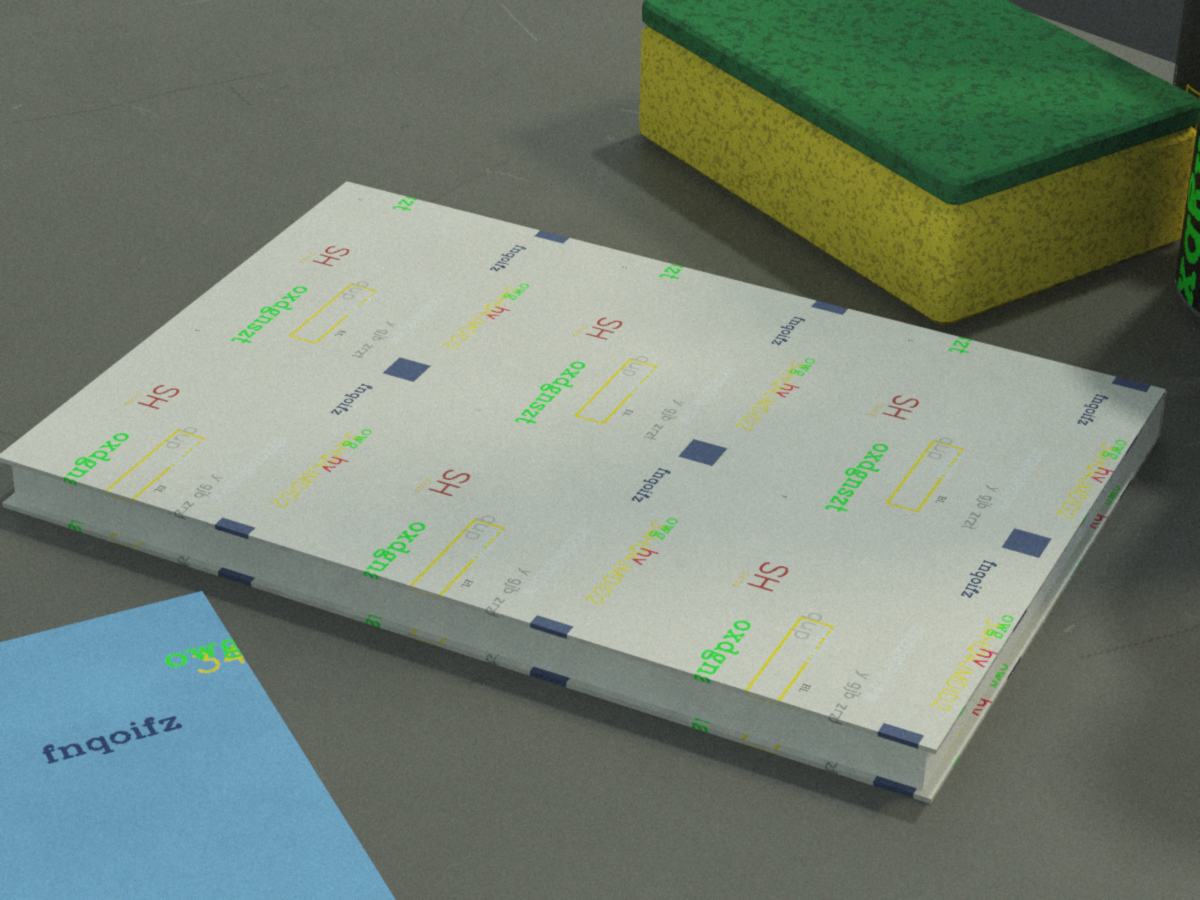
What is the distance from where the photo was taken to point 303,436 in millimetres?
527

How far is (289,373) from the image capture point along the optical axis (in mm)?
546

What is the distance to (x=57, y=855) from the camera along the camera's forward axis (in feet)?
1.353

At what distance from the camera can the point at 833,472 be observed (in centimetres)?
52.0

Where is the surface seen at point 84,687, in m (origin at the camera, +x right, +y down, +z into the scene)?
(-0.082, 0.038, 0.446)

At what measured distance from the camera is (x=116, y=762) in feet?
1.413

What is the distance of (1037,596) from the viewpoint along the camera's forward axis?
1.640 feet

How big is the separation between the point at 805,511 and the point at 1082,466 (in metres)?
0.055

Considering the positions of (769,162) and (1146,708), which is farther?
(769,162)

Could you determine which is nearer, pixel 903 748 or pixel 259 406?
pixel 903 748

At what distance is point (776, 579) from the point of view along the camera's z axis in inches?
19.33

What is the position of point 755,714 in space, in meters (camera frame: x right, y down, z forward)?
(0.026, 0.044, 0.468)

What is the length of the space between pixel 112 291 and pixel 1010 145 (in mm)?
191

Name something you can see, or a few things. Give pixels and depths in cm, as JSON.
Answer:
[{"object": "sponge", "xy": [923, 138], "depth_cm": 58.5}]

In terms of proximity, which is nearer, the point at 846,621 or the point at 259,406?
the point at 846,621

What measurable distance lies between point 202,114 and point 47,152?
0.039 meters

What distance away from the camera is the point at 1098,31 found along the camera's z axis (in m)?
2.805

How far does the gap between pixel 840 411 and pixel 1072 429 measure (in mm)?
44
